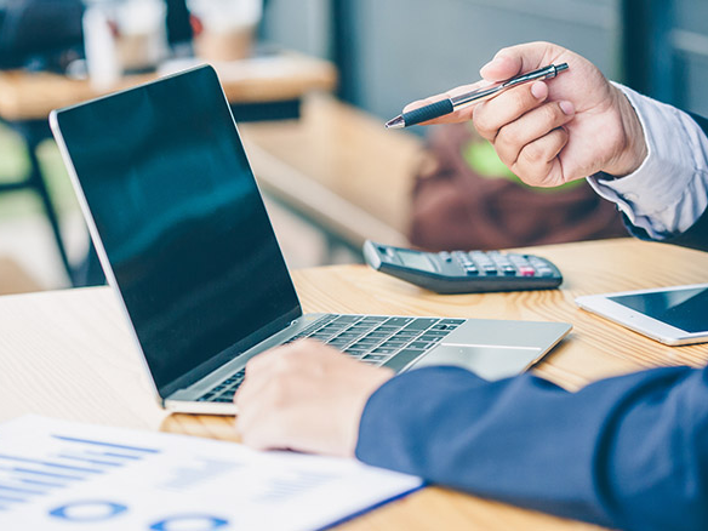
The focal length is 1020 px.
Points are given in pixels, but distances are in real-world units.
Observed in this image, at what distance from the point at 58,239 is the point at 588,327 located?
8.15ft

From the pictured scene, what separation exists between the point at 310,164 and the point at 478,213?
1.81 meters

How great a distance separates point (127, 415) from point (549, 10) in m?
2.48

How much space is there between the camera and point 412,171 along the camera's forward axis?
262 centimetres

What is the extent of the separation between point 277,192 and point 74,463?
12.0ft

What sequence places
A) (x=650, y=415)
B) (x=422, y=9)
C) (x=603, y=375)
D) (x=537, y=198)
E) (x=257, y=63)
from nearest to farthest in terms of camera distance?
1. (x=650, y=415)
2. (x=603, y=375)
3. (x=537, y=198)
4. (x=257, y=63)
5. (x=422, y=9)

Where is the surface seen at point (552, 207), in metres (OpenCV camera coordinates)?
(0.44, -0.13, 2.24)

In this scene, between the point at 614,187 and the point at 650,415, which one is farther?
the point at 614,187

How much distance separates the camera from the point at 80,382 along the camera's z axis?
791 mm

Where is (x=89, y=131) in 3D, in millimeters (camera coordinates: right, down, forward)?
(-189, -96, 722)

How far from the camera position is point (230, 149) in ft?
2.84

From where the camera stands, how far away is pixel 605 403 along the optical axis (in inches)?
22.8

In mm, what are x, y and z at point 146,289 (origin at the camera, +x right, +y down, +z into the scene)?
(-150, 17, 729)

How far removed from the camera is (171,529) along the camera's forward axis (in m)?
0.54

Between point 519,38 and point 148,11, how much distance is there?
1138 mm

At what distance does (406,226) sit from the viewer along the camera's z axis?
279 centimetres

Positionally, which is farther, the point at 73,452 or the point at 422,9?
the point at 422,9

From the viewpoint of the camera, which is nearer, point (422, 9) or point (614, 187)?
point (614, 187)

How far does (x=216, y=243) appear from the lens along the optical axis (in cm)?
82

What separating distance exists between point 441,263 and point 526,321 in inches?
6.2

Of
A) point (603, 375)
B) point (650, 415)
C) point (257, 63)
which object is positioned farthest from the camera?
point (257, 63)

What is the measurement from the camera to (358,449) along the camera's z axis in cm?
61

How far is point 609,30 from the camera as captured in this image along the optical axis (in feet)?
8.88
